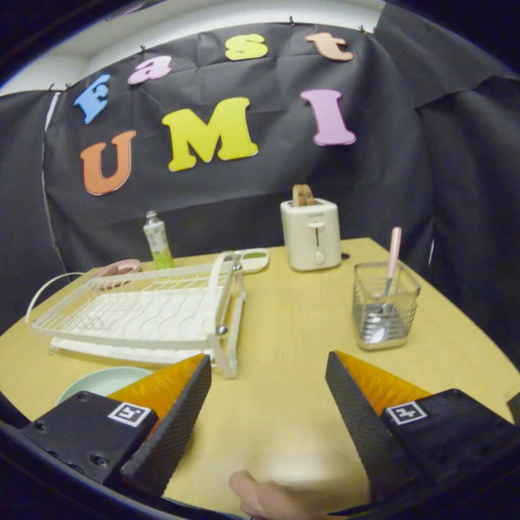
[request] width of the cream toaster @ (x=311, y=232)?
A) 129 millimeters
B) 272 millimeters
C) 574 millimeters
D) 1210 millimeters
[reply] A)
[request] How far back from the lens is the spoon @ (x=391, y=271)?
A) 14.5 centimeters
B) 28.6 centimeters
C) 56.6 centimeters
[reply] B)
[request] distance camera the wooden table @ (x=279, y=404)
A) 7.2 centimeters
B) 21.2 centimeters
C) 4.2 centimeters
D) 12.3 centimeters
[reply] B)
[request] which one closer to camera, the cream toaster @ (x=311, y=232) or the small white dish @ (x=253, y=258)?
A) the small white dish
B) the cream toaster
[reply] B)
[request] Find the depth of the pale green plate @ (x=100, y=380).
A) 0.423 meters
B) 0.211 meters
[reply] B)
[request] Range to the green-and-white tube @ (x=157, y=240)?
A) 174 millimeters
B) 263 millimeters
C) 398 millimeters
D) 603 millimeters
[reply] D)
